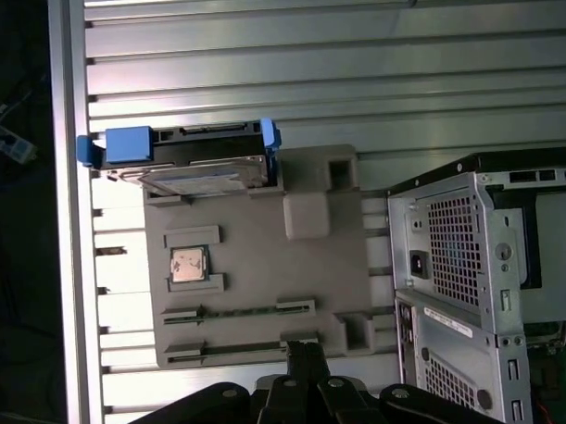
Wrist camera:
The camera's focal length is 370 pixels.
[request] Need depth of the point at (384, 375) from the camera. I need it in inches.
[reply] About 14.5 in
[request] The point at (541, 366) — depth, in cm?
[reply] About 35.4 cm
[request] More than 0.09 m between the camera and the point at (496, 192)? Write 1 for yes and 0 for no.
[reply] 1
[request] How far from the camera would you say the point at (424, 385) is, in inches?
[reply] About 11.9 in
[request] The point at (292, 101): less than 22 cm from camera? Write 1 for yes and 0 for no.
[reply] 0
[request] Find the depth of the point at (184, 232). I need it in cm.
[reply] About 35.5 cm
